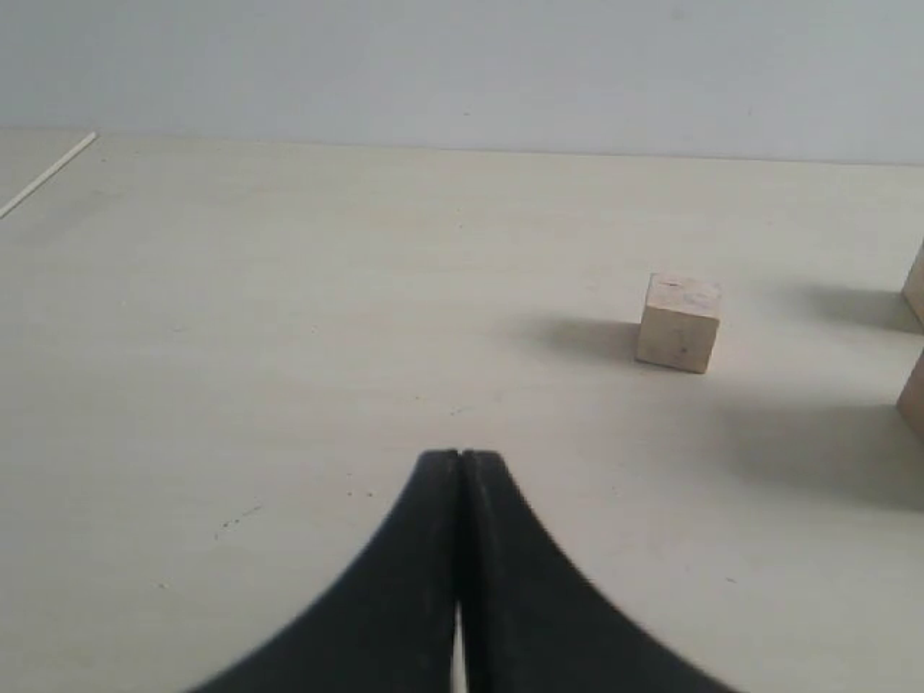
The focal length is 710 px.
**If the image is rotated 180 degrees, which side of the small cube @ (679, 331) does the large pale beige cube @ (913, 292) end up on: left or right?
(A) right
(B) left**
(B)

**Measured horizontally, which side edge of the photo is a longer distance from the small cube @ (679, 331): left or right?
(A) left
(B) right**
(A)

